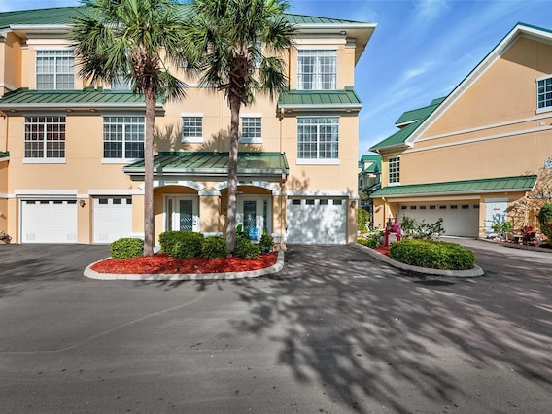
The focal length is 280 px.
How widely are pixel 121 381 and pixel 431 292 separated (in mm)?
7006

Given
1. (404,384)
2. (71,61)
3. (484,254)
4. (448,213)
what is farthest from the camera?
(448,213)

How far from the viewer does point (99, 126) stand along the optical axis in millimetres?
15288

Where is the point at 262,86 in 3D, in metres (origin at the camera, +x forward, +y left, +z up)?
(11.17, 0.53, 4.89)

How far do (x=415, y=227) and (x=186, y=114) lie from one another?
13.3 m

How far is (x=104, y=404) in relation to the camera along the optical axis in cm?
306

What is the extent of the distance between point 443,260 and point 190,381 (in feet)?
28.1

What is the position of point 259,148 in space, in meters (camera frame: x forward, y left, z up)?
(15.66, 0.91, 3.33)

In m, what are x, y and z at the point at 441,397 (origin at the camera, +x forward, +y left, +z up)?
(3.22, -1.91, -2.21)

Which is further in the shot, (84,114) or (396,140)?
(396,140)

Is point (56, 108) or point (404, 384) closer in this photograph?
point (404, 384)

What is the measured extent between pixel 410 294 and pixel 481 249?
11.1m

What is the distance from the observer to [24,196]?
15.1m

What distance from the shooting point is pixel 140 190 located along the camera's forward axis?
13999 mm

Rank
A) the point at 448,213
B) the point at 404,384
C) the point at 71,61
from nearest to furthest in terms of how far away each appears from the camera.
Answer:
the point at 404,384, the point at 71,61, the point at 448,213

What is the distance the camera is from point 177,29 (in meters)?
9.48

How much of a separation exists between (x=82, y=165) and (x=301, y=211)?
1250cm

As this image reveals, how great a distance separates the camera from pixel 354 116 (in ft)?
49.5

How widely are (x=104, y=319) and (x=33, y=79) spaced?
18.1 metres

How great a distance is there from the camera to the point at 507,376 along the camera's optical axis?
365 cm

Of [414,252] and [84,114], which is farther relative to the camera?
[84,114]

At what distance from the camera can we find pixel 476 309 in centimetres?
599

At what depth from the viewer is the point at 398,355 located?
4115 millimetres
